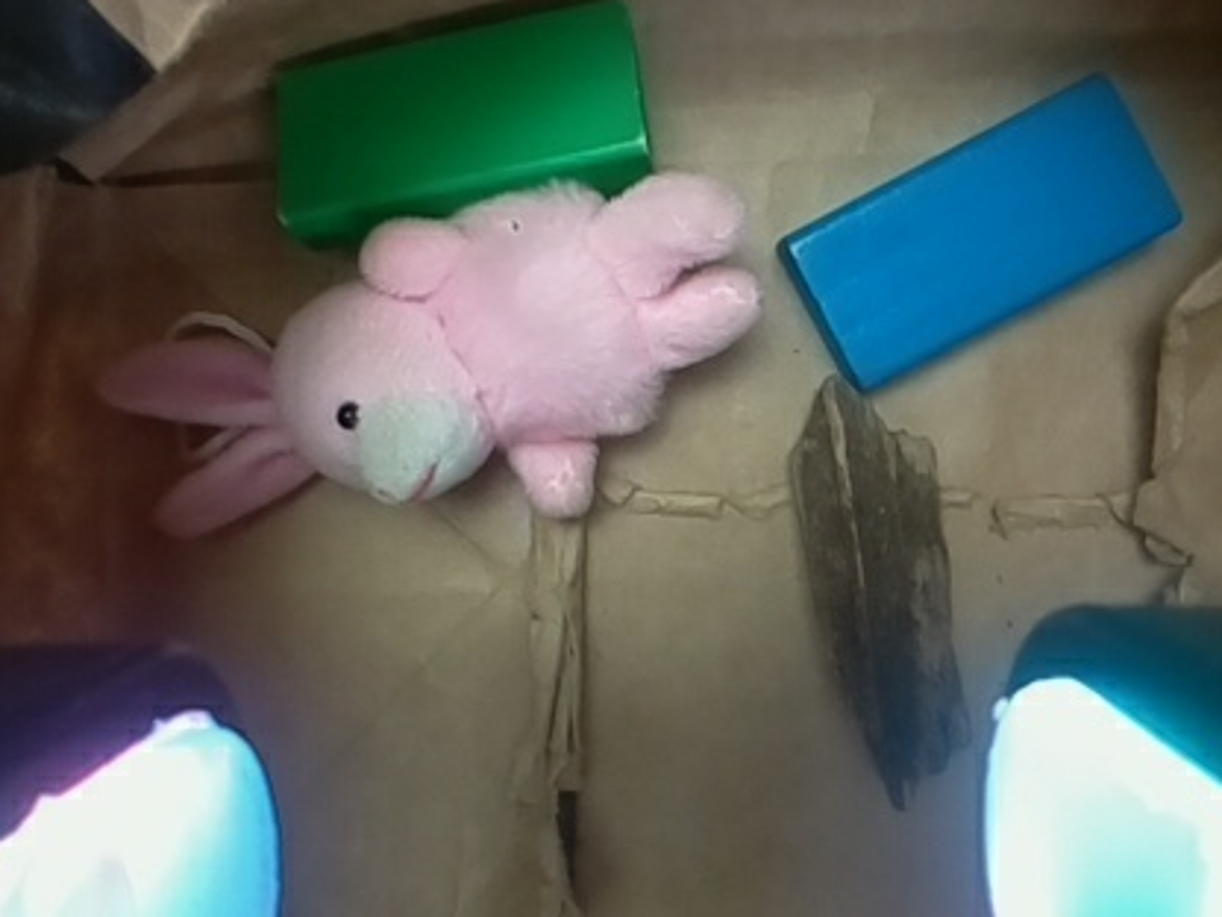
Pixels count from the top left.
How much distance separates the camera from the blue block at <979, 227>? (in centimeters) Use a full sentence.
The camera sees the blue block at <979, 227> at a depth of 16.0 centimeters.

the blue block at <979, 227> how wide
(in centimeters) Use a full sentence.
The real width of the blue block at <979, 227> is roughly 2.9 centimeters.

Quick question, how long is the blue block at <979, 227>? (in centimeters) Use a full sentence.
The estimate for the length of the blue block at <979, 227> is 6.3 centimeters.

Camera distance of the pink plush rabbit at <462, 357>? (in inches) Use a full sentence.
Measured from the camera, the pink plush rabbit at <462, 357> is 5.8 inches away.

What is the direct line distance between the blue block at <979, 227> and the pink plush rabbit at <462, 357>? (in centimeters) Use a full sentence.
The actual distance between the blue block at <979, 227> and the pink plush rabbit at <462, 357> is close to 8.8 centimeters.

